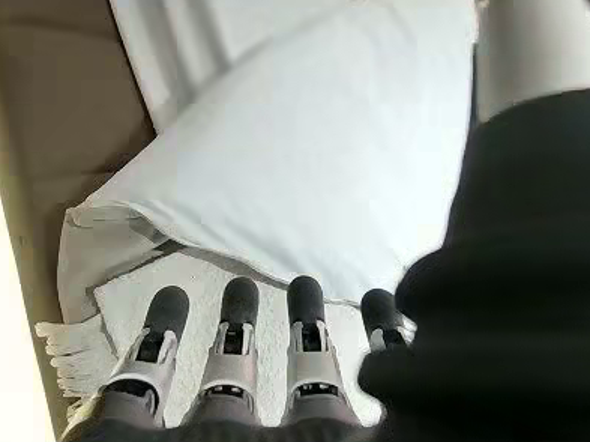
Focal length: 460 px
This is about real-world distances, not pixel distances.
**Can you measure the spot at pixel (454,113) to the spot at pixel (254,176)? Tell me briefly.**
roughly 41.7 cm

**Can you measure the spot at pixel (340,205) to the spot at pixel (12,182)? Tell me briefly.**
roughly 37.3 cm

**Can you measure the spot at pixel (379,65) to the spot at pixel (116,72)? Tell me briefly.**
roughly 36.6 cm

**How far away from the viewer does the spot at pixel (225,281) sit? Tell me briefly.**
49.0 cm from the camera.

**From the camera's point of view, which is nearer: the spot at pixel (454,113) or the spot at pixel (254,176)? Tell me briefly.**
The spot at pixel (254,176), by the look of it.

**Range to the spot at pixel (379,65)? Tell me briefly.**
Somewhere near 64.8 cm.

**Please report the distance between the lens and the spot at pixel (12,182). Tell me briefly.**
Close to 52.0 cm.

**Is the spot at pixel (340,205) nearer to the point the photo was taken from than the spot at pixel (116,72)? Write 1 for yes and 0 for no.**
1

